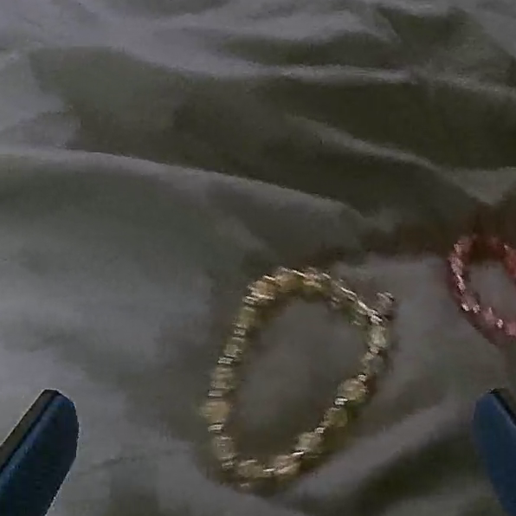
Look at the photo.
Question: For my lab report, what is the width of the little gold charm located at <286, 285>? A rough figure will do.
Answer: 4 cm.

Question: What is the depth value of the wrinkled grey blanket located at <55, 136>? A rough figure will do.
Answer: 19 cm.

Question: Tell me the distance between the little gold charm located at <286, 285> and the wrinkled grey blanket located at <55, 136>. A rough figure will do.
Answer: 10 cm.

